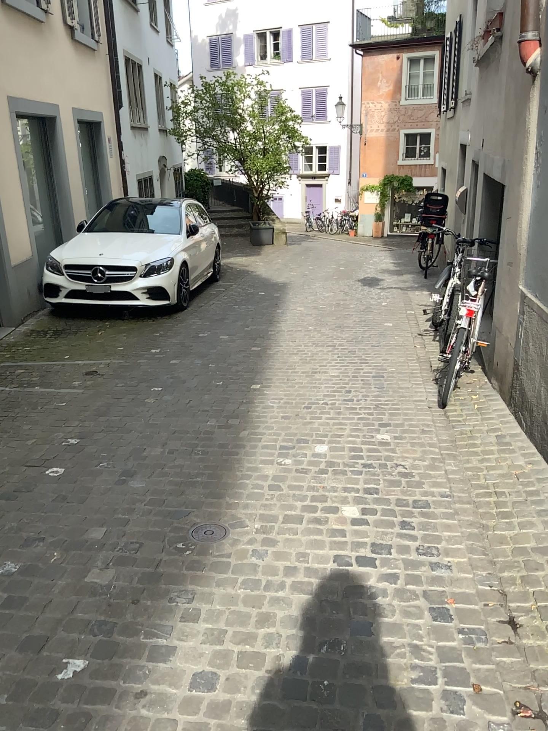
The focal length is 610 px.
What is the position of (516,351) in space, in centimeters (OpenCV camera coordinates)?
(162, -4, 405)

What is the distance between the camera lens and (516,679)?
1.93m

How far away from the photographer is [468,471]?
3.29 meters

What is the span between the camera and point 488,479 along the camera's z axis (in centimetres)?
319

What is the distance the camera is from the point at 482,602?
2279 millimetres

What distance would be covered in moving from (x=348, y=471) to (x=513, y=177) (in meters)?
2.29

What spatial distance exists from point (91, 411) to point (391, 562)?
257cm

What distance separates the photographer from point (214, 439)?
3793mm

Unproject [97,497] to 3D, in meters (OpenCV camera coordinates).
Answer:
(-0.90, 0.71, 3.11)

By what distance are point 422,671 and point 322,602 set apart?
1.50 ft

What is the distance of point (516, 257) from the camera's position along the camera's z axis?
13.1ft

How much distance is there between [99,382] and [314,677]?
3.43 m

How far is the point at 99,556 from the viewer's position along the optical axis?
2.60 m

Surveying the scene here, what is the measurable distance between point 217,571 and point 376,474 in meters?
1.16

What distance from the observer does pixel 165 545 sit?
2.69 m

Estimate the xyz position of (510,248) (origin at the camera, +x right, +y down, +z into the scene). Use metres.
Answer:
(1.63, -0.75, 4.16)

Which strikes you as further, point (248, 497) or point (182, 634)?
point (248, 497)

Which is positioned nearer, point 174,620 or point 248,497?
point 174,620

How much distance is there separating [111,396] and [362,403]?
1879 mm

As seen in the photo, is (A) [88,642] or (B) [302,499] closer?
(A) [88,642]

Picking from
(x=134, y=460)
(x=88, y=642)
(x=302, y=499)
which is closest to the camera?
(x=88, y=642)

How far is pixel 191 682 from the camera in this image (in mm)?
1933

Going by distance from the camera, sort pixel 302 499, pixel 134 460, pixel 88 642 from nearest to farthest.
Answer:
1. pixel 88 642
2. pixel 302 499
3. pixel 134 460
